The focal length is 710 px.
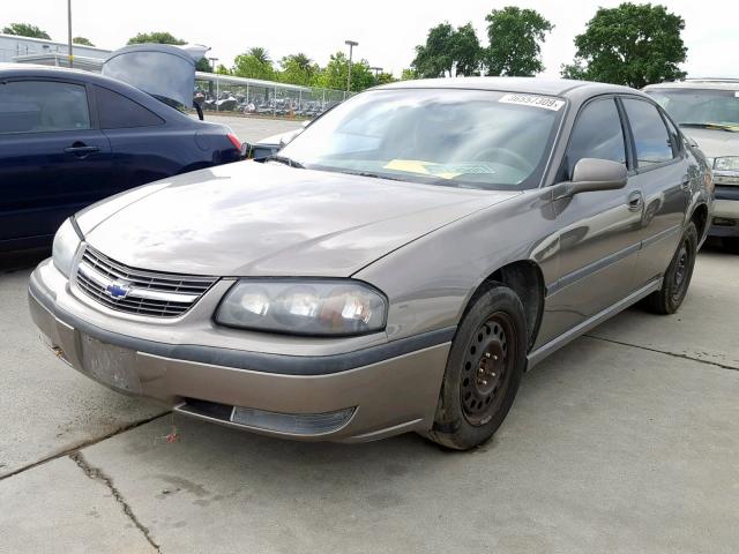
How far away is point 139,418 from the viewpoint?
2.97m

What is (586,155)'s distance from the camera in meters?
3.45

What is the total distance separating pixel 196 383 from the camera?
221 centimetres

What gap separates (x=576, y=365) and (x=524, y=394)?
1.93ft

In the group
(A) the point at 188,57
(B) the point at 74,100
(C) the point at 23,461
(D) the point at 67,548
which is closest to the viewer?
(D) the point at 67,548

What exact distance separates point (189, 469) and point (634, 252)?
2.57 m

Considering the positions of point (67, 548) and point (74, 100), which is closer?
point (67, 548)

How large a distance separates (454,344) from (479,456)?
1.93 ft

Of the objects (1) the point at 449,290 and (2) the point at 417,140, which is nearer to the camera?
(1) the point at 449,290

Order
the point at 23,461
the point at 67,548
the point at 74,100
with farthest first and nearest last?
1. the point at 74,100
2. the point at 23,461
3. the point at 67,548

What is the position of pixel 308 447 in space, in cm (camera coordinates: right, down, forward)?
(-24, 67, 280)

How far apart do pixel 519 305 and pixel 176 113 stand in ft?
12.2

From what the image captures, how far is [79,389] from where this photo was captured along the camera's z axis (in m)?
3.21

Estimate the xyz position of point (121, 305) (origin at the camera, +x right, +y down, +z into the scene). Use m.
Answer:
(-0.83, 0.09, 2.38)

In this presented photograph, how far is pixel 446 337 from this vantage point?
2.41 m

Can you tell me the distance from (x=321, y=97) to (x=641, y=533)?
161 feet

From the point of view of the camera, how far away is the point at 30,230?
467cm

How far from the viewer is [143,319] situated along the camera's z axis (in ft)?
7.57

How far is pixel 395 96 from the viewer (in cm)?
385

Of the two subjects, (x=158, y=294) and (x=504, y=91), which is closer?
(x=158, y=294)

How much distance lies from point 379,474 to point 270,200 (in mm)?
1146

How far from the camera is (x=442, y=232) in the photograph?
2492mm

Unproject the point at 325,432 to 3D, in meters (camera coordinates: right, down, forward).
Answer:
(-0.14, 0.49, 2.23)
